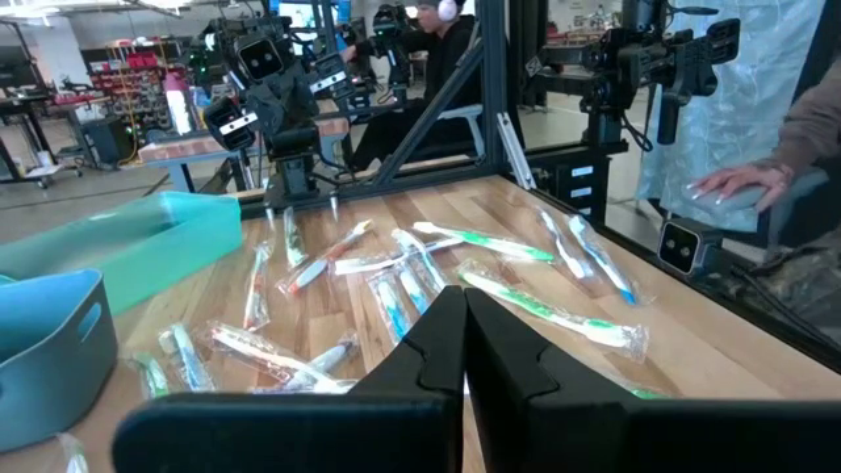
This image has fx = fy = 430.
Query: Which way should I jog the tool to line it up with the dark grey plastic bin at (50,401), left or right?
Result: left
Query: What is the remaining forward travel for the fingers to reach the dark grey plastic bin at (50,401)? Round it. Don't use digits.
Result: fifteen centimetres
